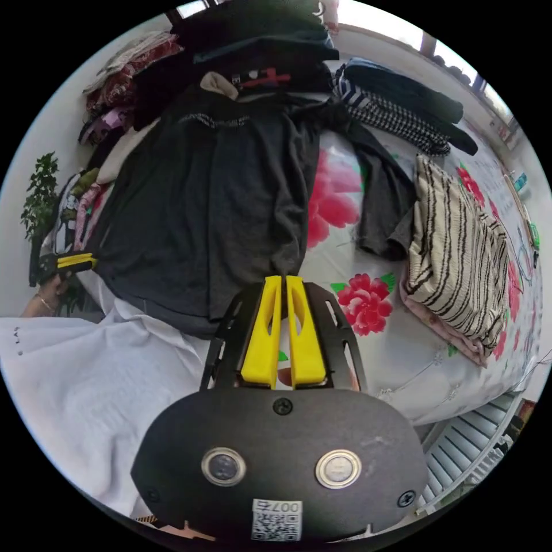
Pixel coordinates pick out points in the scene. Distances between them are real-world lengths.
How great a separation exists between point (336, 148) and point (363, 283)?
0.255 m

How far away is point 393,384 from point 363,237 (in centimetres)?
21.6

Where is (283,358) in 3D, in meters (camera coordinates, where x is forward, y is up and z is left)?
(0.190, -0.098, -0.009)

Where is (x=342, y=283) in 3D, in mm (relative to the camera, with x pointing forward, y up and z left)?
(198, -3, -85)

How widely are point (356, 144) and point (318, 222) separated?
0.208 metres

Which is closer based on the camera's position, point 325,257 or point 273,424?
point 273,424

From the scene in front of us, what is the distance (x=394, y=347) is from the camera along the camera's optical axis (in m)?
0.177

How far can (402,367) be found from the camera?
0.558 feet

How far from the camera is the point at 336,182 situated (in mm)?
218

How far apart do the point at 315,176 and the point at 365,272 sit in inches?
6.67

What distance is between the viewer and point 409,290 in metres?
0.157

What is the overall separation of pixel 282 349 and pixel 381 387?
0.158 metres

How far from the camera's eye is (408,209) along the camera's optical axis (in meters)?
0.187

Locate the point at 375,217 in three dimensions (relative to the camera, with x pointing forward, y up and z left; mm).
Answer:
(194, 90, -141)

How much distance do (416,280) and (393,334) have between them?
0.082m

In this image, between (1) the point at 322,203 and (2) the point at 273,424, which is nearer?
(2) the point at 273,424

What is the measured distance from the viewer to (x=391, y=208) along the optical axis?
0.634 feet

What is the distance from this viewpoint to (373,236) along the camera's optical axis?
0.189 m

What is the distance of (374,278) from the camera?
0.194m

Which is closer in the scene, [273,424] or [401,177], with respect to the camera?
[273,424]

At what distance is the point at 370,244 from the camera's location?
18.6cm
